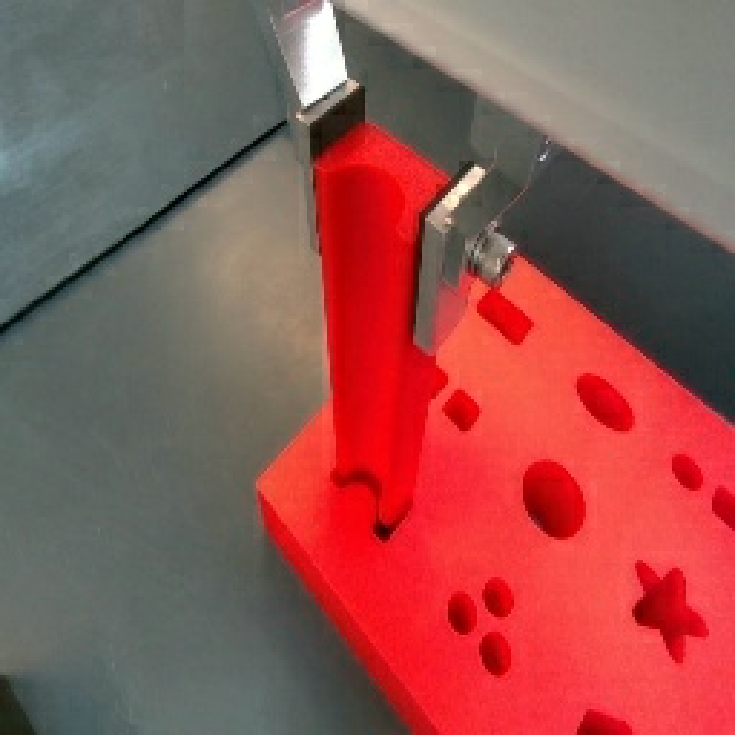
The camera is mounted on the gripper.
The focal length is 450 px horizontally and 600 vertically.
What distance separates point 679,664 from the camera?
about 8.4 inches
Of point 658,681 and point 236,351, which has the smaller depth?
point 658,681
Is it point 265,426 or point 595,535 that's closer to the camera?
point 595,535
